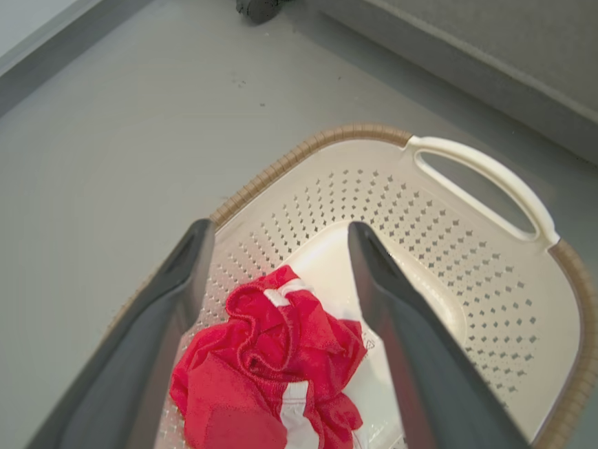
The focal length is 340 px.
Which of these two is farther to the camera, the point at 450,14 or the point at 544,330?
the point at 450,14

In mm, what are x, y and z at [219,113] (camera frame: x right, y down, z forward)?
(-110, -156, 458)

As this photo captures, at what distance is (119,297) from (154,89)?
0.999 ft

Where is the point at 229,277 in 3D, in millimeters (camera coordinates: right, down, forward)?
(-62, 47, 301)

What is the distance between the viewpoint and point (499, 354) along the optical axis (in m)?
0.279

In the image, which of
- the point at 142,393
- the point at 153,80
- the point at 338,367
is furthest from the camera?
the point at 153,80

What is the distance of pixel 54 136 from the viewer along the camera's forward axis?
1.498 feet

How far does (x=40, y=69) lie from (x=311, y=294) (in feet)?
1.879

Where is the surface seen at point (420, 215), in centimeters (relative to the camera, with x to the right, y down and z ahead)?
(10.6, -0.8, 30.5)

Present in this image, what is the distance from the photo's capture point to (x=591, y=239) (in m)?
0.385

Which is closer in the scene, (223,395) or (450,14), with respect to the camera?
(223,395)

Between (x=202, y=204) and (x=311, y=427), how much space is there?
0.873 ft

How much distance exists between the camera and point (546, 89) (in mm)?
309

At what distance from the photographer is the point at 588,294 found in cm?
21.2

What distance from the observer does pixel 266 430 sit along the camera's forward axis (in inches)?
9.27

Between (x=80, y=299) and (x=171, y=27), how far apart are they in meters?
0.441

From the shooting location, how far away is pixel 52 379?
1.136 ft

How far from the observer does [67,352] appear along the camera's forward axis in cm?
35.5

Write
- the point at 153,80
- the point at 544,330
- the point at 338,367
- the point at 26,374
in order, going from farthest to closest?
the point at 153,80 > the point at 26,374 > the point at 338,367 > the point at 544,330

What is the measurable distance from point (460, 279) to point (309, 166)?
180mm

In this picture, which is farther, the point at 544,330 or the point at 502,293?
the point at 502,293

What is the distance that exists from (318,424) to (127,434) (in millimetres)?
262

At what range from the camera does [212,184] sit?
0.420 metres
